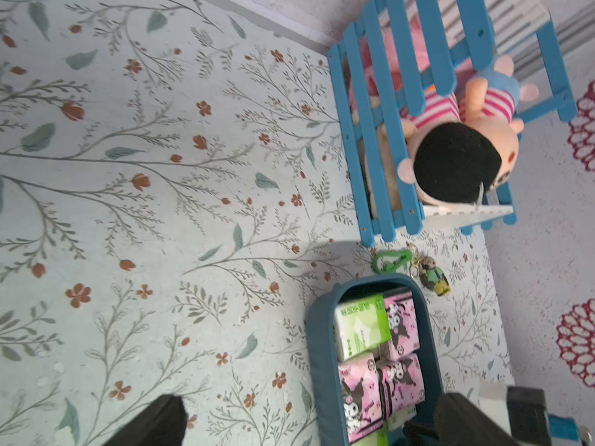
| required lateral move for the pink pack located at (355, 371) | Right |
| the dark teal storage box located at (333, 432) L/R of the jaws | Right |
| the green pack located at (361, 318) L-R distance from jaws | Right 1.9 inches |
| gripper line to the dark teal storage box, vertical (wrist cam) | Down 7.8 inches |
